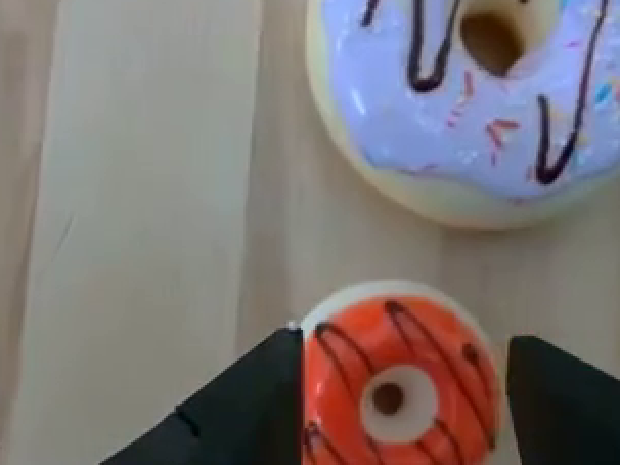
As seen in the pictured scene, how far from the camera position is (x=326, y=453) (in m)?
0.13

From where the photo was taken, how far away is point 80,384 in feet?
0.46

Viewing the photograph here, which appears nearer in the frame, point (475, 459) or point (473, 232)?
point (475, 459)

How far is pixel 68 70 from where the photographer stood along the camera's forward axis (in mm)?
144

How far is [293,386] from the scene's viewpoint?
0.280 feet

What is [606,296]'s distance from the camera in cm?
16.2

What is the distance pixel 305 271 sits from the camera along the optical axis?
15.0 centimetres

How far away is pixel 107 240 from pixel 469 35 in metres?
0.09

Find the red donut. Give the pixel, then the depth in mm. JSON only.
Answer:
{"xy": [393, 398], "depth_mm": 133}

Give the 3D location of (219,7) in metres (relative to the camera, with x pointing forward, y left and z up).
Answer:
(0.151, 0.020, 0.050)

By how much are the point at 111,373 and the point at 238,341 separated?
0.089ft

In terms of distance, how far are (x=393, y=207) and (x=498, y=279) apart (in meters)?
0.03

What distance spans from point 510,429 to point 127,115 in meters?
0.11

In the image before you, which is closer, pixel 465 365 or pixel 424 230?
pixel 465 365

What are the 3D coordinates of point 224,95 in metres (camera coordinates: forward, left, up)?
(0.150, 0.019, 0.030)

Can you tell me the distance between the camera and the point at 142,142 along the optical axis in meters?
0.15

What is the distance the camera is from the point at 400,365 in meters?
0.13
